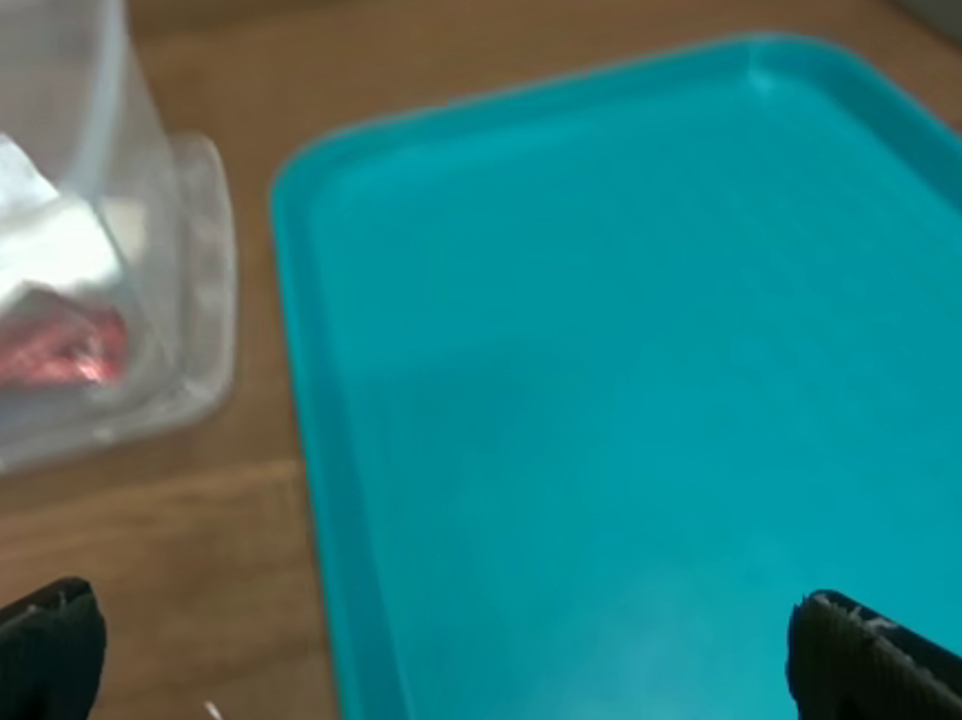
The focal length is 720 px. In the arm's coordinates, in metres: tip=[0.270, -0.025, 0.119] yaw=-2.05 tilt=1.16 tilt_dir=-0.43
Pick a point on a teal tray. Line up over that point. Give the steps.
Teal tray: pixel (725, 364)
Going straight down, the gripper lands: below the image
Offset right in the image ~ 0.091 m
Offset up in the image ~ 0.139 m
Image right, in the arm's axes = (cos(yaw), sin(yaw)) = (cos(-2.05), sin(-2.05)) = (-0.461, -0.887)
Image up, in the arm's axes = (-sin(yaw), cos(yaw)) = (0.887, -0.461)
Move = offset right * image right + offset up * image up = 0.091 * (-0.461, -0.887) + 0.139 * (0.887, -0.461) = (0.081, -0.145) m
Goal = tip + move = (0.270, -0.025) + (0.081, -0.145) = (0.351, -0.170) m
Distance to move = sqrt(0.081**2 + (-0.145)**2) = 0.166 m
Lined up before moving (within 0.02 m)? 0.166 >= 0.02, so no
